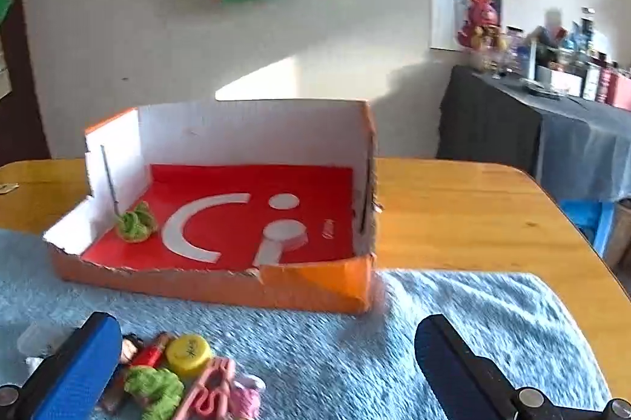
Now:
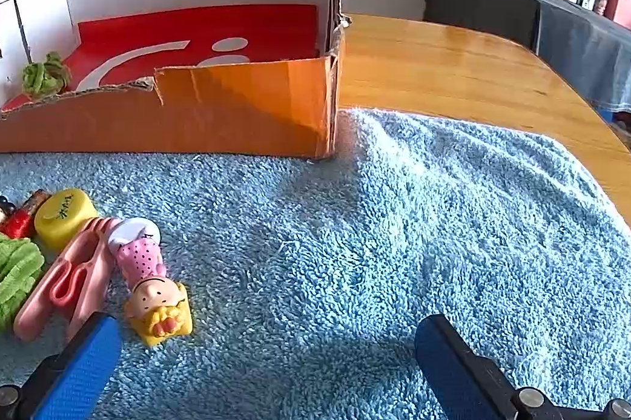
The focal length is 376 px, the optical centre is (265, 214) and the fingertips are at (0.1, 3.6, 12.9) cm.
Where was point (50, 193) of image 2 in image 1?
[173, 336]
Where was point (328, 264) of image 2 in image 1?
[368, 387]
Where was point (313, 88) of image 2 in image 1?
[360, 277]
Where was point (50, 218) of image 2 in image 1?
[182, 356]
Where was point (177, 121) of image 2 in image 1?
[266, 292]
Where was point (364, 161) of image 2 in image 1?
[389, 318]
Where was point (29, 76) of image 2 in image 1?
[125, 223]
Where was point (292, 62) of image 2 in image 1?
[347, 262]
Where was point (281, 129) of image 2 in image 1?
[336, 299]
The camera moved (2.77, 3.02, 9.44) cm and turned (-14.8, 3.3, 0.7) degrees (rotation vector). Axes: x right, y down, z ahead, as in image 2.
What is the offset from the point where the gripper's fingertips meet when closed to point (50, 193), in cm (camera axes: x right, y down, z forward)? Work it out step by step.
In image 1: (173, 336)
Lens distortion: too large to triangulate
Depth ≈ 16.3 cm
Right of the camera ≈ -10.6 cm
Down from the camera ≈ -1.0 cm
From the fingertips = (right, down, depth) - fingertips = (-10.6, -1.0, 16.3) - (0.1, 3.6, 12.9) = (-10.7, -4.6, 3.4) cm
Is that point where the fingertips would close? no
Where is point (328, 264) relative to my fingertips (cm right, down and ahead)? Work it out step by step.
In image 1: (368, 387)
Lens distortion: too large to triangulate
Depth ≈ 13.8 cm
Right of the camera = (x - centre x) * depth / focal length = (328 - 265) * 13.8 / 376 = 2.3 cm
Down from the camera = (y - centre y) * depth / focal length = (264 - 214) * 13.8 / 376 = 1.8 cm
From the fingertips = (right, down, depth) - fingertips = (2.3, 1.8, 13.8) - (0.1, 3.6, 12.9) = (2.2, -1.8, 0.9) cm
Is that point where the fingertips would close? maybe
